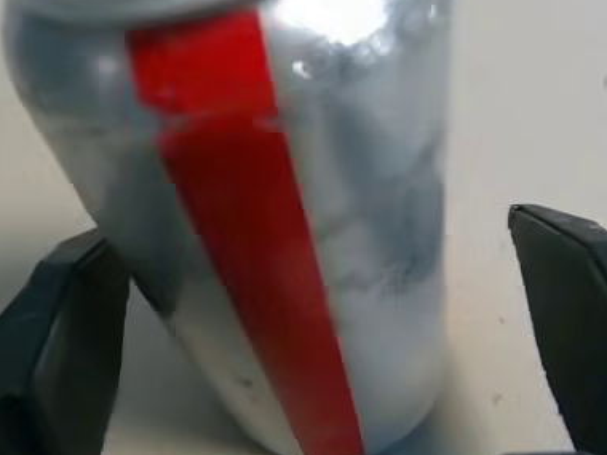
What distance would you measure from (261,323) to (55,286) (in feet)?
0.102

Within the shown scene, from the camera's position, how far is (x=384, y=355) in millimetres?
110

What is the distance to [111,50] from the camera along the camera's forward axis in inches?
2.68

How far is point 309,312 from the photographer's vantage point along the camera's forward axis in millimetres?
95

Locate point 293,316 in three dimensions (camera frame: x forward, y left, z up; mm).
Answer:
(95, 2, -13)

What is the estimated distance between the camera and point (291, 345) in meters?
0.100

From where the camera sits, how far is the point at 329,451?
12.7cm

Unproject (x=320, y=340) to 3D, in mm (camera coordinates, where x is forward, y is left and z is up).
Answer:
(100, -2, -18)

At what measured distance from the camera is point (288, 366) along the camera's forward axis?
0.104m

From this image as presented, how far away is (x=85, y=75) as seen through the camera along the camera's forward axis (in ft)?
0.228

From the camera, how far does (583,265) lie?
0.097m

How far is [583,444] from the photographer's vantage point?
0.094m

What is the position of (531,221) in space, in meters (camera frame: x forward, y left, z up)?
(0.113, -0.040, 0.001)
